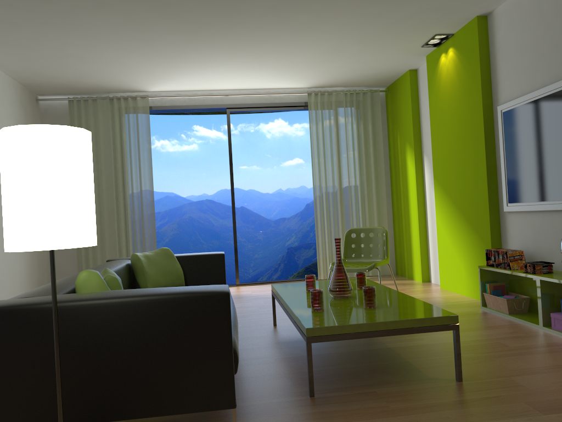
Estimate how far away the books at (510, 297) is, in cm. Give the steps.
Edges: (500, 297), (519, 297)
Real size ≈ 15.5 cm
Size in pixels = 519 − 500 = 19 px
Focal length ≈ 490 px
Distance from the camera = focal length × real size / size in pixels = 490 × 15.5 / 19 = 399.7 cm
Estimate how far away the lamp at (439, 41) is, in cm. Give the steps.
Edges: (421, 47), (453, 33)
Real size ≈ 35.9 cm
Size in pixels = √((453 − 421)² + (47 − 33)²) = 35 px
Distance from the camera = focal length × real size / size in pixels = 490 × 35.9 / 35 = 502.6 cm
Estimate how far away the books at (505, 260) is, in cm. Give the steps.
Edges: (485, 258), (525, 261)
Real size ≈ 33.5 cm
Size in pixels = √((525 − 485)² + (261 − 258)²) = 40 px
Distance from the camera = focal length × real size / size in pixels = 490 × 33.5 / 40 = 410.4 cm
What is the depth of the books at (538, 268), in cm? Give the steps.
Edges: (524, 267), (552, 267)
Real size ≈ 21.8 cm
Size in pixels = 552 − 524 = 28 px
Distance from the camera = focal length × real size / size in pixels = 490 × 21.8 / 28 = 381.5 cm
